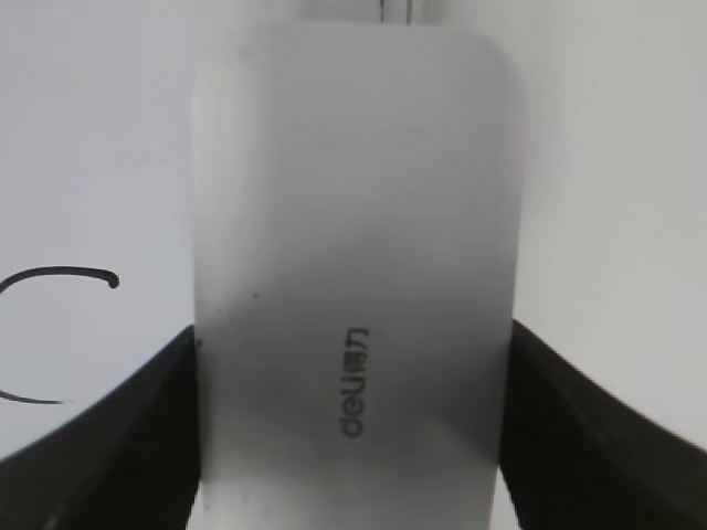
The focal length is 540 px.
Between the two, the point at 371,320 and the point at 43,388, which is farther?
the point at 43,388

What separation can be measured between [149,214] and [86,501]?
0.182m

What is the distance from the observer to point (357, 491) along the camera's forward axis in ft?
0.371

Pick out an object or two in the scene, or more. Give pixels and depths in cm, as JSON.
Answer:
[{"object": "eraser", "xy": [354, 199], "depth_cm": 10.3}]

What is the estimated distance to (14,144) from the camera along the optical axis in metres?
0.225

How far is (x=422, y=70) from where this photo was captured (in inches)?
3.91

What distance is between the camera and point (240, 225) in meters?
0.104

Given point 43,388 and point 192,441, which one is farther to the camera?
point 43,388

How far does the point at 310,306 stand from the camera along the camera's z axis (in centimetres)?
10.6

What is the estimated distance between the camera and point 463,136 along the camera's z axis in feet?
0.335

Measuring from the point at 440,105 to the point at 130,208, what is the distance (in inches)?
6.63

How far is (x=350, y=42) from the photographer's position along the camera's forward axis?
0.098m

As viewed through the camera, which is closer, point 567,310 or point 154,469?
point 154,469

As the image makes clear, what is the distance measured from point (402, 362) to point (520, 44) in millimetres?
177

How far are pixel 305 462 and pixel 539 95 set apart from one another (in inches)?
7.35

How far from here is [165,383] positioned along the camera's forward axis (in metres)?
0.090

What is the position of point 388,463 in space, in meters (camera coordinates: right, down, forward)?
(0.007, 0.045, 0.112)

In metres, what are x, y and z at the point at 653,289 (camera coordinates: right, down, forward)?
(0.130, 0.020, 0.240)
